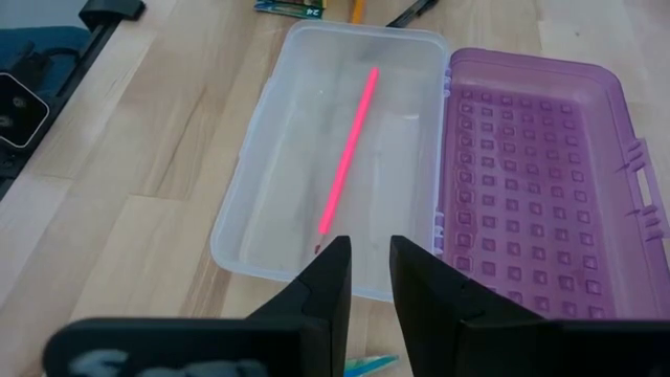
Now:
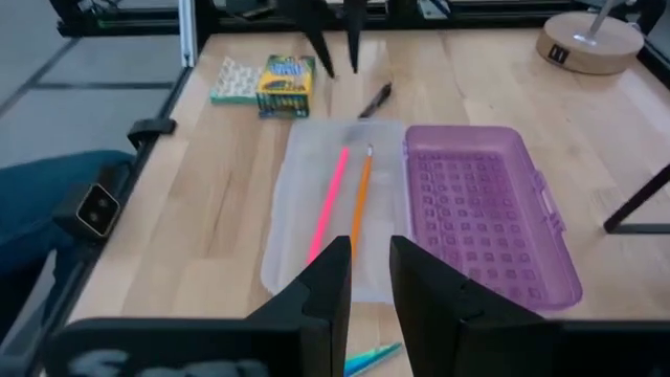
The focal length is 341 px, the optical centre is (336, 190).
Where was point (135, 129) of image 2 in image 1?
[90, 6]
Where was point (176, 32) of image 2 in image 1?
out of view
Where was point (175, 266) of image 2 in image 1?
[112, 201]
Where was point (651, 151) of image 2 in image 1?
out of view
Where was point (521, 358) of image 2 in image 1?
on the gripper
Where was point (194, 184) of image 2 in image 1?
[155, 93]
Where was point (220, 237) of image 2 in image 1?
[177, 170]
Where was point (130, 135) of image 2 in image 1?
[82, 13]
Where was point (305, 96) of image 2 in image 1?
out of view
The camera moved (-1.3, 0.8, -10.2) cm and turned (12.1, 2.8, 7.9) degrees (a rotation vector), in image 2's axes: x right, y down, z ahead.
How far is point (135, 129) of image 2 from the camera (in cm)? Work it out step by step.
In image 1: (90, 6)
Lens distortion: small
Corrected for the turn = (90, 6) rotated by (-12.1, -2.8, -7.9) degrees = (66, 119)
Shift in x = 66 - 135 = -69 px
Pixels from centre = 66 - 336 = -270 px
Depth = (focal length * move right - pixels from centre * move ahead) / shift = (341 * (-1.3) - (-270) * (-10.2)) / (-69) = (-443.3 - 2754) / (-69) = -3197.3 / (-69) = 46.3 cm
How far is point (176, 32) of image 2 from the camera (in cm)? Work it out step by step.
In image 1: out of view, so can't triangulate
Estimated depth: about 62.6 cm
